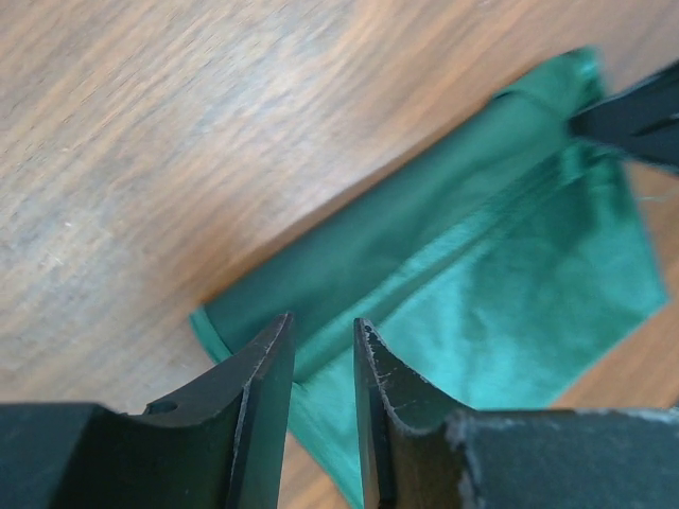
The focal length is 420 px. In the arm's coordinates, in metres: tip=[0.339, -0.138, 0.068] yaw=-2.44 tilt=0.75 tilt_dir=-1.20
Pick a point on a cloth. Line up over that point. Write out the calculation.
Cloth: at (499, 262)
Going straight down, the gripper lands at: (299, 298)
Offset right in the picture ≈ 0.118 m
Offset up in the picture ≈ 0.010 m
Picture right, in the arm's axes = (cos(yaw), sin(yaw)) = (cos(-2.44), sin(-2.44)) = (-0.764, -0.645)
Picture up, in the arm's axes = (-sin(yaw), cos(yaw)) = (0.645, -0.764)
Move = offset right * picture right + offset up * picture up = 0.118 * (-0.764, -0.645) + 0.010 * (0.645, -0.764) = (-0.084, -0.084) m
New position = tip + move = (0.339, -0.138) + (-0.084, -0.084) = (0.255, -0.222) m
Distance to move = sqrt((-0.084)^2 + (-0.084)^2) = 0.119 m
Lined up to begin with (within 0.02 m)? 0.119 >= 0.02, so no
